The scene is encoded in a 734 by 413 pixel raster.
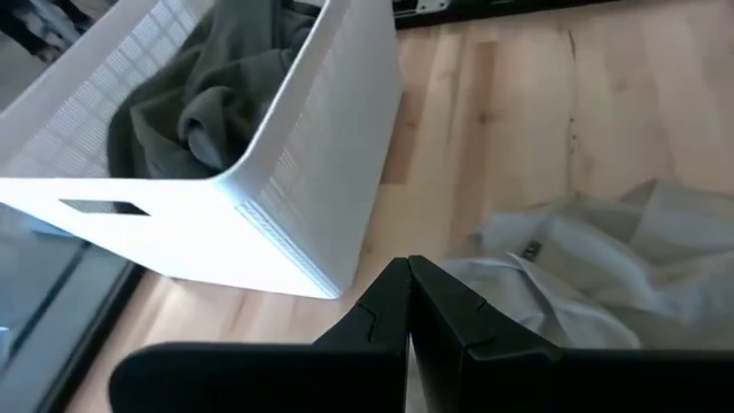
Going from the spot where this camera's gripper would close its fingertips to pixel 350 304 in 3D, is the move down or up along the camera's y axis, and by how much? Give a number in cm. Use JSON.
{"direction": "down", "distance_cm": 7.6}

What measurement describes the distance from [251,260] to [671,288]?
31.8cm

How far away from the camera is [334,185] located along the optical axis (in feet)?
1.07

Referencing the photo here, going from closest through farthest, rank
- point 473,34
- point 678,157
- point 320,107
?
point 320,107 < point 678,157 < point 473,34

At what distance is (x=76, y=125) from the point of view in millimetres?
376

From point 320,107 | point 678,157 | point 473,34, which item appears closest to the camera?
point 320,107

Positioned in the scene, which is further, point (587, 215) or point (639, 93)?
point (639, 93)

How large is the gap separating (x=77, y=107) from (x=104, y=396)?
30.5 cm

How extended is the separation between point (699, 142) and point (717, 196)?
3.54 inches

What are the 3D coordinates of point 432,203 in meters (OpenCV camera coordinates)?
(0.070, -0.007, 0.414)

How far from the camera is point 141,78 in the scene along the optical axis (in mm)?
442

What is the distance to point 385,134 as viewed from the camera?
460 mm

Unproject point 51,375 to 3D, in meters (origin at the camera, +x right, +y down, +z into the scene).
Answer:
(-0.359, 0.187, 0.414)

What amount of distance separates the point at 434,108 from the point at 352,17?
0.670ft

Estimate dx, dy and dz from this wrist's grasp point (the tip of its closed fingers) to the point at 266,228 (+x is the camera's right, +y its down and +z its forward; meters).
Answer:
(-0.077, -0.007, 0.132)

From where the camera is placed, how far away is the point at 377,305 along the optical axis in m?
0.07

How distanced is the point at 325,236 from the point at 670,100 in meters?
0.41

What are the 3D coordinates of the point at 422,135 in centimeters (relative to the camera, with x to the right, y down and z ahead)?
(6.8, -9.5, 47.9)

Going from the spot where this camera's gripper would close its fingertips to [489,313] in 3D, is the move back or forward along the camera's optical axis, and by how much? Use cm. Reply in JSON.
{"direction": "back", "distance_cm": 4.0}

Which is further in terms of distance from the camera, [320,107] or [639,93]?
[639,93]

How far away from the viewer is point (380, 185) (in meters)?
0.45

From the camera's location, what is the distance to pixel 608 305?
0.28 meters

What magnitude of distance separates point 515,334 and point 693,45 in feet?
1.90

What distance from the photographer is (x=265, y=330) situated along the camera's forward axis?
383 mm

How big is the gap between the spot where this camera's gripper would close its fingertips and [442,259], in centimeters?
27.1

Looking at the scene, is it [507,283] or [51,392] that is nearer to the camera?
[507,283]

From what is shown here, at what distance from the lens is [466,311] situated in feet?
0.23
